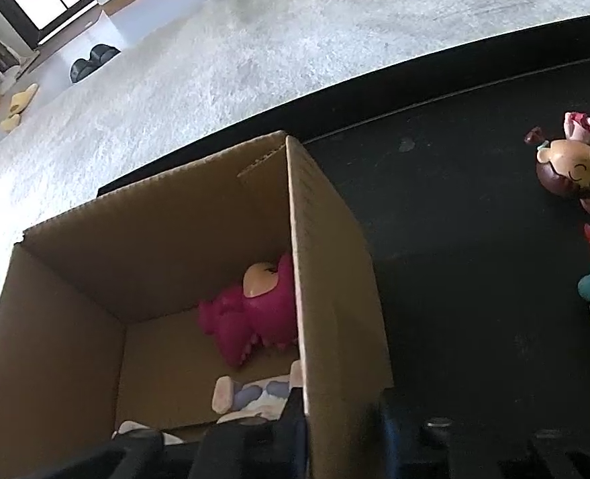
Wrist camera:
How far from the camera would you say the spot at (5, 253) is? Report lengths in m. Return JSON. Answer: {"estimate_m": 0.445}
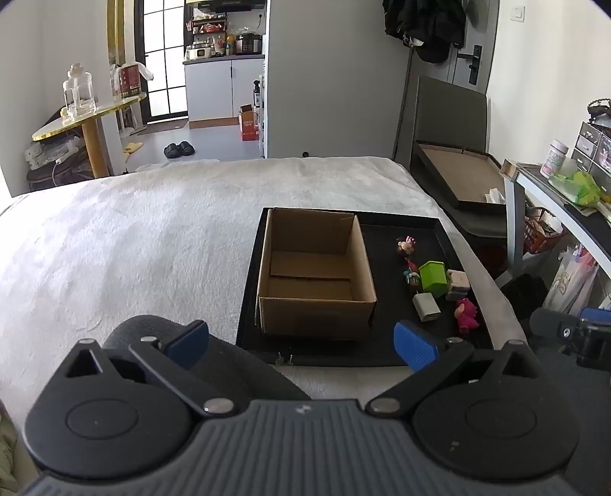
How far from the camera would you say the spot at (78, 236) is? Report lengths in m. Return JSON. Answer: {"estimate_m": 0.546}
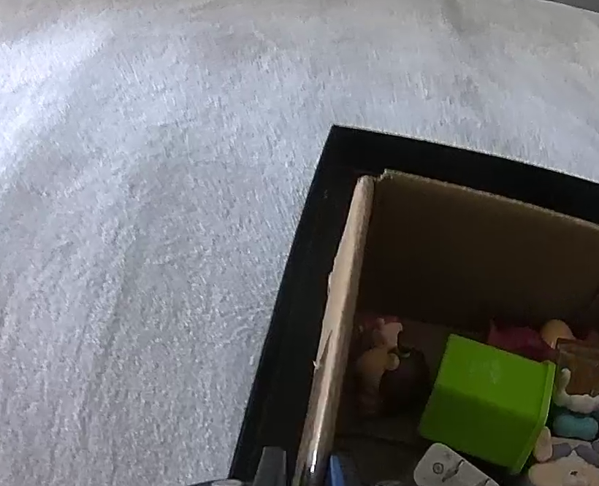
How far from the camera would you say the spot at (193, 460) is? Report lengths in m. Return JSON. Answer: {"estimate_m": 0.224}
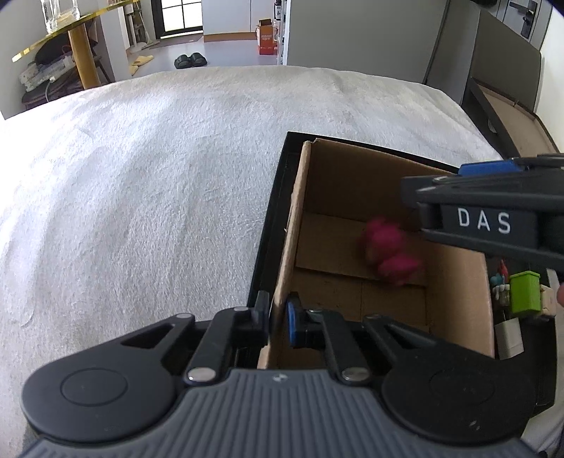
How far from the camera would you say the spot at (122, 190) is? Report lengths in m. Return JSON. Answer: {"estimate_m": 0.288}
